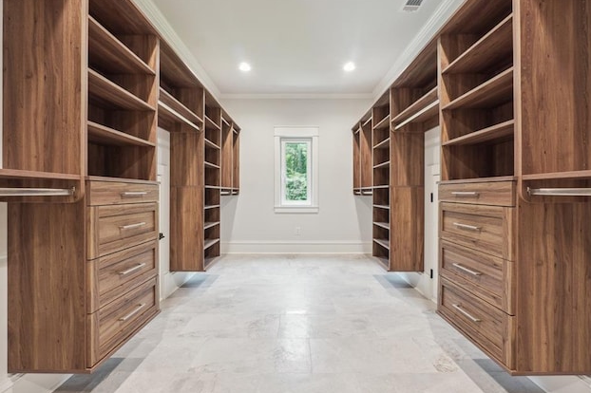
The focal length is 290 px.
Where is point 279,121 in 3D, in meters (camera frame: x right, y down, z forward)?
(-0.28, -1.36, 5.34)

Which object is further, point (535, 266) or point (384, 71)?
point (384, 71)

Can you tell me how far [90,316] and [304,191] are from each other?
169 inches

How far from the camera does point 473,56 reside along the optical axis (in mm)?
1768

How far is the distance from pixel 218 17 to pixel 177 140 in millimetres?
1314

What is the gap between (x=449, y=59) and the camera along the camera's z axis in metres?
1.99

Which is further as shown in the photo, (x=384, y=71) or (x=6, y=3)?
(x=384, y=71)

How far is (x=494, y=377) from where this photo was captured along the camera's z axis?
69.8 inches

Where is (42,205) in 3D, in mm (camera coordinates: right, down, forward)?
(-1204, 43, 1399)

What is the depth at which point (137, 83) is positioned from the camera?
2060 mm

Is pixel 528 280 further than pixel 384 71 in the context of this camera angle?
No

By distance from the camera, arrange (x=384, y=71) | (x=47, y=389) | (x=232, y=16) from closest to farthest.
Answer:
(x=47, y=389)
(x=232, y=16)
(x=384, y=71)

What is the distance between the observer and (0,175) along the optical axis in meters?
1.01

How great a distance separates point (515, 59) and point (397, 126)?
1.76 meters

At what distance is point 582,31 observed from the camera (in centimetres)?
134

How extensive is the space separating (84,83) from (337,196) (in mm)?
4364

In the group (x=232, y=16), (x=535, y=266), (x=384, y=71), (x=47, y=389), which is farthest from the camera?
(x=384, y=71)

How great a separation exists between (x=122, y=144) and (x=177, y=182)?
114 cm

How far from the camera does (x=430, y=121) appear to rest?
2991 mm

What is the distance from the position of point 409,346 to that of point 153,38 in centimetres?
284

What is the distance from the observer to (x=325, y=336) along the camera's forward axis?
2.24 m

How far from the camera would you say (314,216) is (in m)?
5.33

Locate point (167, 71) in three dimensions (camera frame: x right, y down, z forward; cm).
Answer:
(-116, -114, 267)
